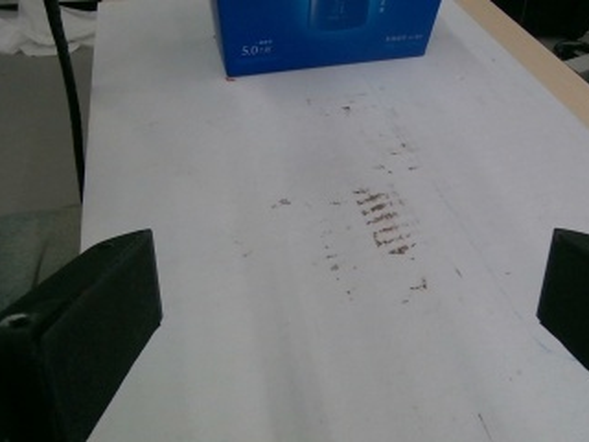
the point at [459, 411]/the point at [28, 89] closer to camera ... the point at [459, 411]
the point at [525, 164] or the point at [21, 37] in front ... the point at [525, 164]
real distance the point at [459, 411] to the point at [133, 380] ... 20 cm
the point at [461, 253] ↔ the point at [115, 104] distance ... 36 cm
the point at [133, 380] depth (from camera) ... 25 cm
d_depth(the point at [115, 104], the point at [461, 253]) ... 10 cm
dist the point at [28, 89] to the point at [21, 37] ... 28 cm
